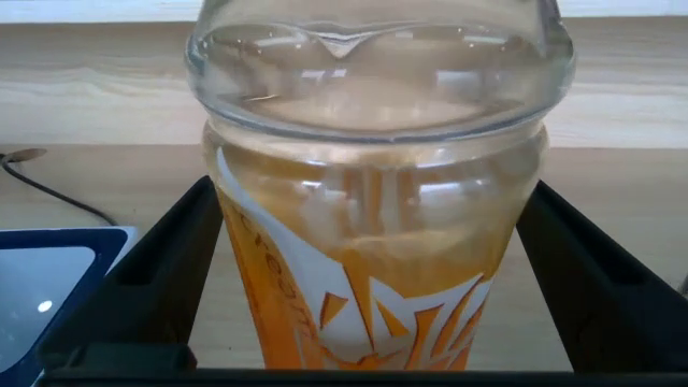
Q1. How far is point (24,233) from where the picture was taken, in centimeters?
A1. about 18.4 cm

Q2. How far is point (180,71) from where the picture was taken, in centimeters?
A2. about 38.6 cm

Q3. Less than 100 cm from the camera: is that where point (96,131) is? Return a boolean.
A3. true

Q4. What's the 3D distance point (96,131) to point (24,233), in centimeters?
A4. about 30.5 cm

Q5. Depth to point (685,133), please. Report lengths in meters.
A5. about 0.404 m

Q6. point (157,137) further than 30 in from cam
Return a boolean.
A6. false

